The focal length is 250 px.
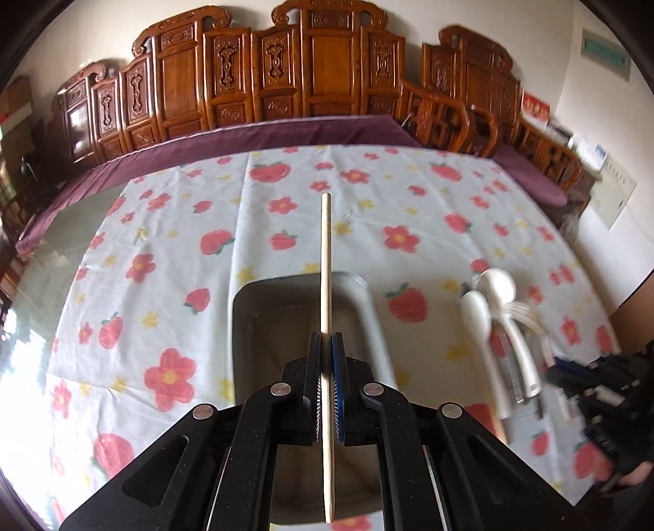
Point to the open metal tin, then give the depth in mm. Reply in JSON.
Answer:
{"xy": [241, 327], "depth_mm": 223}

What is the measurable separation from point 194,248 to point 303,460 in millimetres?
302

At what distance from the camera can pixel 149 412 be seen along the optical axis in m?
0.187

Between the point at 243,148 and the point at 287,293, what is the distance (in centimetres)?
73.6

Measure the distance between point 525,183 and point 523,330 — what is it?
0.822 metres

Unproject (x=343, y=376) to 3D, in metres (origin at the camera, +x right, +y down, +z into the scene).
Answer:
(0.007, 0.037, 0.090)

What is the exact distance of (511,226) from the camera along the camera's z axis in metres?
0.390

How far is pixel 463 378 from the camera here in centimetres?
22.7

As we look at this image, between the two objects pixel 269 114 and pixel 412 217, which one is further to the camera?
pixel 269 114

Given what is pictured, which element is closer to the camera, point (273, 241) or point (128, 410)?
point (128, 410)

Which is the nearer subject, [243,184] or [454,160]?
[243,184]

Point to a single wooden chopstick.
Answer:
(326, 262)

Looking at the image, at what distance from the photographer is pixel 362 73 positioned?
858 millimetres

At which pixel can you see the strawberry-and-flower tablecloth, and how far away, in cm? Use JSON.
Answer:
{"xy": [164, 253], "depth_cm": 31.7}

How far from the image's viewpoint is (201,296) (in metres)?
0.277

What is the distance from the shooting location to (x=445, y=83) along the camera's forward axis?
88.9cm

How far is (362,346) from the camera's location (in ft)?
0.815

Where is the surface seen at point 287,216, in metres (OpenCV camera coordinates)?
(-0.059, -0.092, 0.366)

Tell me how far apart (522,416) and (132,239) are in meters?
0.623

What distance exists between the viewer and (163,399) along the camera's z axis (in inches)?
7.85
